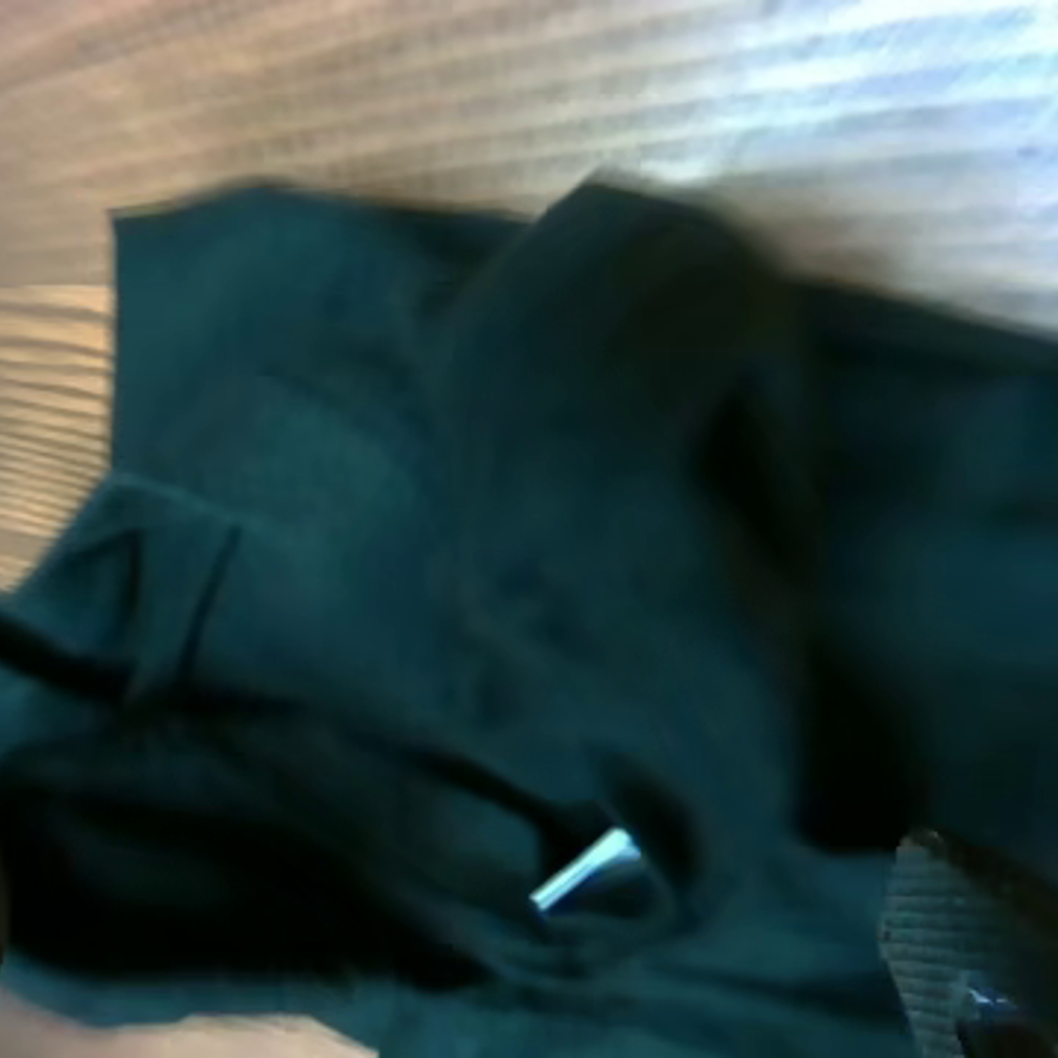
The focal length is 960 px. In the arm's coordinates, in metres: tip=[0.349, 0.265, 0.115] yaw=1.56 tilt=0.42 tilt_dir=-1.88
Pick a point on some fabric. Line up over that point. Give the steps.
Fabric: at (601, 533)
Where the gripper would land: (632, 595)
Error right in the image ≈ -0.006 m
Error up in the image ≈ 0.010 m
Image right, in the arm's axes = (cos(yaw), sin(yaw)) = (cos(1.56), sin(1.56)) = (0.011, 1.000)
Image up, in the arm's axes = (-sin(yaw), cos(yaw)) = (-1.000, 0.011)
Move = error right × image right + error up × image up = -0.006 × (0.011, 1.000) + 0.010 × (-1.000, 0.011) = (-0.010, -0.006) m
New position = tip + move = (0.349, 0.265) + (-0.010, -0.006) = (0.339, 0.259) m
Distance to move = √((-0.010)² + (-0.006)²) = 0.012 m
Lined up before the move (within 0.02 m)? 0.012 < 0.02, so yes
